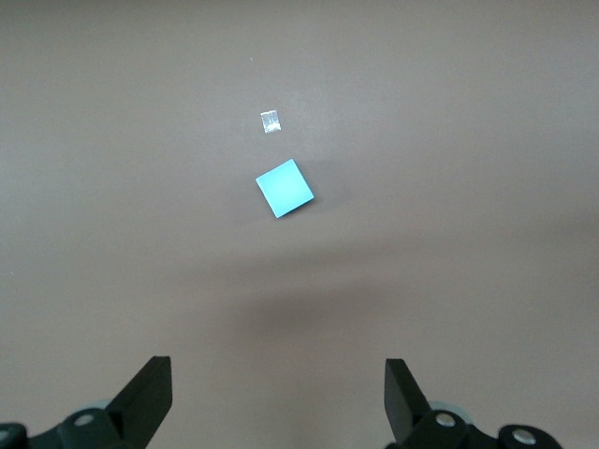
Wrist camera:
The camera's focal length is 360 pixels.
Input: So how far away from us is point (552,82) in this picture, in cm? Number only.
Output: 52.7
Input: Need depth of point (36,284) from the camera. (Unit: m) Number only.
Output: 0.582
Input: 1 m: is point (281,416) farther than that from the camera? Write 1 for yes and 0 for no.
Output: 0
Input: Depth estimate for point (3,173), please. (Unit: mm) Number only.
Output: 554
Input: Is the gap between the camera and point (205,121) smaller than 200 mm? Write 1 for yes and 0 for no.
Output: 0
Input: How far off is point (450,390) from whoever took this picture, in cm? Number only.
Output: 60.3
